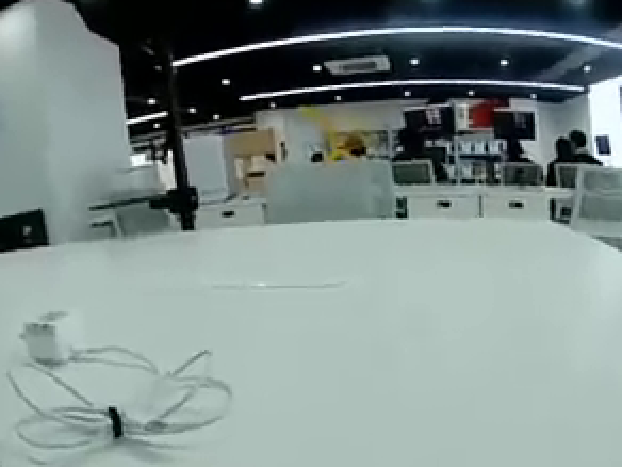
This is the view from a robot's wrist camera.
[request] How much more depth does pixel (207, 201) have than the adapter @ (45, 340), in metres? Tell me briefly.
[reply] Looks like 2.30 metres.
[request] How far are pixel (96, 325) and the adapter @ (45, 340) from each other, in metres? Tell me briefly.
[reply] It comes to 0.10 metres.
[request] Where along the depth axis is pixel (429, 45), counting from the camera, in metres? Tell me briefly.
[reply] Close to 5.59 metres.
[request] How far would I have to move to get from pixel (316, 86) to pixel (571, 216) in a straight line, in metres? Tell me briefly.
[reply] They're about 4.16 metres apart.
